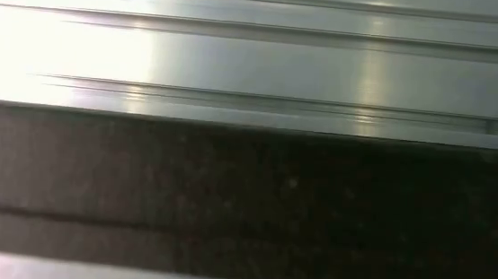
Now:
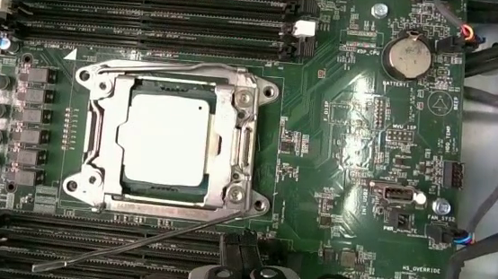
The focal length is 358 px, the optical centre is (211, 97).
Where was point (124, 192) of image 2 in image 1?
out of view
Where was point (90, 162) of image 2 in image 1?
out of view
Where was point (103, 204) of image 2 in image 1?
out of view
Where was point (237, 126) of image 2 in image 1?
out of view
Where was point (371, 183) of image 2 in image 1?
out of view
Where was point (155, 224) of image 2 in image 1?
out of view
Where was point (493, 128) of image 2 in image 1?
out of view
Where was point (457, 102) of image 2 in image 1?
out of view
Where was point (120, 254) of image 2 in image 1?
out of view
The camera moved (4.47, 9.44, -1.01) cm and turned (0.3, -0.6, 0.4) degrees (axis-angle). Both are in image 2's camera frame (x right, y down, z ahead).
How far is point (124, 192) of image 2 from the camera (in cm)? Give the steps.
Match in image 1: out of view, so can't triangulate
Depth by eye ≈ 17.2 cm
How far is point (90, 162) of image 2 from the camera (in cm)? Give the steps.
Match in image 1: out of view, so can't triangulate
Depth by eye ≈ 17.4 cm
